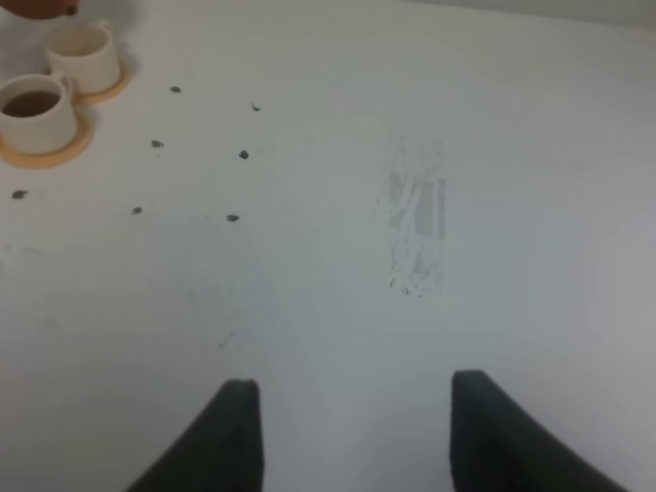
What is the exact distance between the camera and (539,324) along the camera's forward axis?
1.346 ft

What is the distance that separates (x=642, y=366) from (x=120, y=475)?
12.47 inches

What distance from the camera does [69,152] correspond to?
48.2cm

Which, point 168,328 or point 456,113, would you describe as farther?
point 456,113

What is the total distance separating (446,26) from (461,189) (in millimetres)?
231

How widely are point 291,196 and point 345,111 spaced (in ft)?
0.366

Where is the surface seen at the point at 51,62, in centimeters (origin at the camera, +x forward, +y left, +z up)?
(49.9, 22.0, 14.6)

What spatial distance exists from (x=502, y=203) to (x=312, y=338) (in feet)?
0.619

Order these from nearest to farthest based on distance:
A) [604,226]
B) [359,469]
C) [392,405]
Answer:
[359,469]
[392,405]
[604,226]

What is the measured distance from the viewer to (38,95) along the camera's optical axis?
18.99 inches

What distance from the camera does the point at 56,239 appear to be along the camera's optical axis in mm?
435

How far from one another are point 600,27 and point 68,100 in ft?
1.695

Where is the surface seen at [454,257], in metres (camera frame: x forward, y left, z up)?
(0.442, -0.088, -0.008)

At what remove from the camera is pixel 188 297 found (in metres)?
0.411

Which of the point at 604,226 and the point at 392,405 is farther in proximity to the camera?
the point at 604,226

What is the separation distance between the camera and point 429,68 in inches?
22.99

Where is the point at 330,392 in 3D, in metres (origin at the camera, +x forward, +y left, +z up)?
(0.374, 0.000, -0.087)

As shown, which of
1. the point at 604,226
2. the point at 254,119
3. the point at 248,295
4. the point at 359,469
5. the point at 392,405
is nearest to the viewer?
the point at 359,469

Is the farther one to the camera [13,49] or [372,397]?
[13,49]

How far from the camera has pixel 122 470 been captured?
1.114 ft

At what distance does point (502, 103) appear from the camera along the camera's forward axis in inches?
21.87

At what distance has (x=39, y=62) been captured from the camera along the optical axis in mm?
559

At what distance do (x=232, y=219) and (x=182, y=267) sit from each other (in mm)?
53
